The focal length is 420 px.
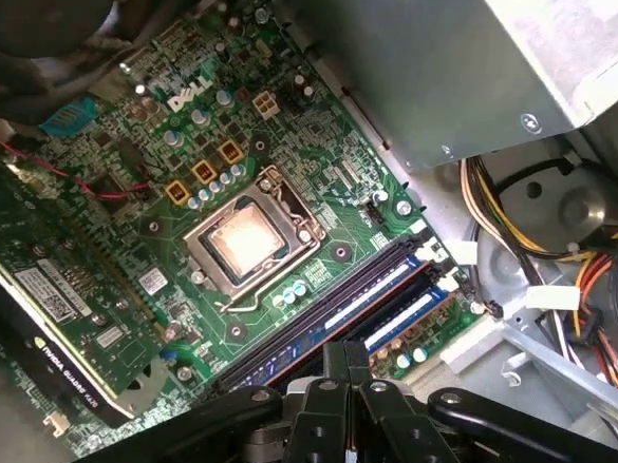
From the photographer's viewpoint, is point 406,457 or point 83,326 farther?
point 83,326

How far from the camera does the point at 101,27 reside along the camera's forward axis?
6.12 inches

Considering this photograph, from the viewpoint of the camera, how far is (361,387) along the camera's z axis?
0.396 feet

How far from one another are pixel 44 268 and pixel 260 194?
0.11 meters

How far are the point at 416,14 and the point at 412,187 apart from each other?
13.3 centimetres

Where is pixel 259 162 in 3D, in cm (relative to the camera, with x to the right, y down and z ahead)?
(-2.8, -3.8, 23.2)

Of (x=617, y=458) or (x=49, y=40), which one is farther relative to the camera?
(x=49, y=40)

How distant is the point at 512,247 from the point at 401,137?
3.75 inches

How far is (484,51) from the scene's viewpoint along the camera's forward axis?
10.4cm

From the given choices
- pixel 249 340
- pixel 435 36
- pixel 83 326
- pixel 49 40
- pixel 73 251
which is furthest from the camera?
pixel 249 340

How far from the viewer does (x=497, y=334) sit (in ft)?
0.81

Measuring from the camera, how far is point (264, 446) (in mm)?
100

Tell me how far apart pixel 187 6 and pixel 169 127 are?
71mm

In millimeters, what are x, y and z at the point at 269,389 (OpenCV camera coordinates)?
(-10, 42, 111)

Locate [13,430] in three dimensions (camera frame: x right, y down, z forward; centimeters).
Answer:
(-15.8, 10.7, 22.2)

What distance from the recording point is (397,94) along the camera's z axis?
176 mm

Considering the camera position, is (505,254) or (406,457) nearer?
(406,457)

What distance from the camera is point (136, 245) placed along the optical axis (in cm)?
23.5

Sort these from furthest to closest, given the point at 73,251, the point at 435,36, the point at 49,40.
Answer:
the point at 73,251 → the point at 49,40 → the point at 435,36

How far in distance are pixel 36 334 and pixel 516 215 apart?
25.2 cm

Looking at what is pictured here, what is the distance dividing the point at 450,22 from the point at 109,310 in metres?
0.19

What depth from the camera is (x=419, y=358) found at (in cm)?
23.4

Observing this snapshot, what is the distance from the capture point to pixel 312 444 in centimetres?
8.3
